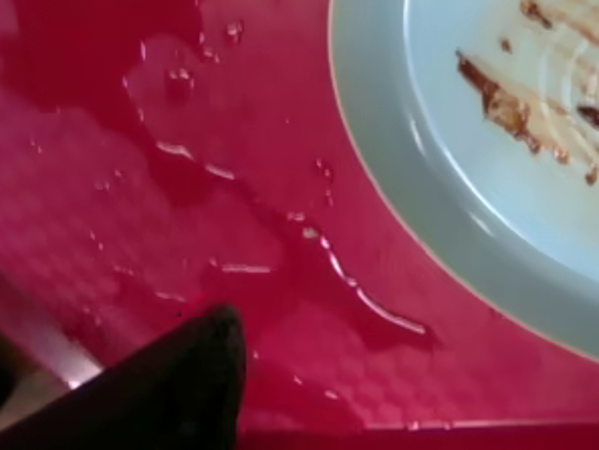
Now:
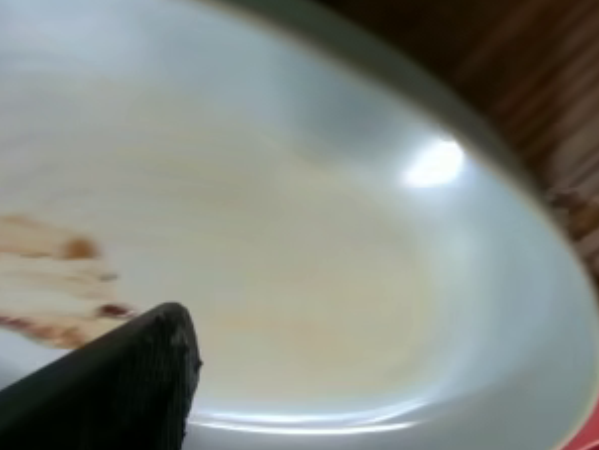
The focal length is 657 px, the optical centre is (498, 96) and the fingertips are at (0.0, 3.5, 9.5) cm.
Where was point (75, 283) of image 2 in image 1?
[596, 78]
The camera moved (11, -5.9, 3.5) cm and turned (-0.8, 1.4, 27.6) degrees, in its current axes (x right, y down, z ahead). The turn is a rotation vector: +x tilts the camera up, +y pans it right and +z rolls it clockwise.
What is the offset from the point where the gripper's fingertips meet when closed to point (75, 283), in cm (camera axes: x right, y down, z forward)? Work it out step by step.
Match in image 1: (596, 78)
Lens distortion: small
With the camera's turn undone = (596, 78) rotated by (0.8, -1.4, -27.6) degrees = (559, 30)
Shift in x = 559 - 75 = 484 px
Pixels from centre = 559 - 498 = 61 px
Depth = (focal length × move right - pixels from centre × move ahead) / shift = (657 × 11 - 61 × 3.5) / 484 = (7227 - 213.5) / 484 = 7013.5 / 484 = 14.5 cm
Right of the camera = (x - centre x) × depth / focal length = (75 - 498) × 14.5 / 657 = -9.3 cm
Down from the camera = (y - centre y) × depth / focal length = (283 - 96) × 14.5 / 657 = 4.1 cm
Offset = (right, down, depth) - fingertips = (-9.3, 4.1, 14.5) - (0.0, 3.5, 9.5) = (-9.3, 0.6, 5.0) cm
Is that point where the fingertips would close? no
